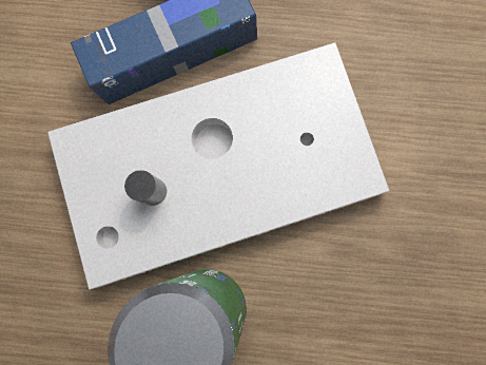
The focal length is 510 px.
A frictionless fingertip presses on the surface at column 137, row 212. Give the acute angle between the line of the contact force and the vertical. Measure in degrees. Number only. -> 0
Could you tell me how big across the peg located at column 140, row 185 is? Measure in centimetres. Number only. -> 1.8
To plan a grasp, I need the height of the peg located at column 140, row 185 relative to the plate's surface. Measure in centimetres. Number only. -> 3.4
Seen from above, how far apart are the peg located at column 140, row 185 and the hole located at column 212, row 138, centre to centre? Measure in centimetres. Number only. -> 5.2
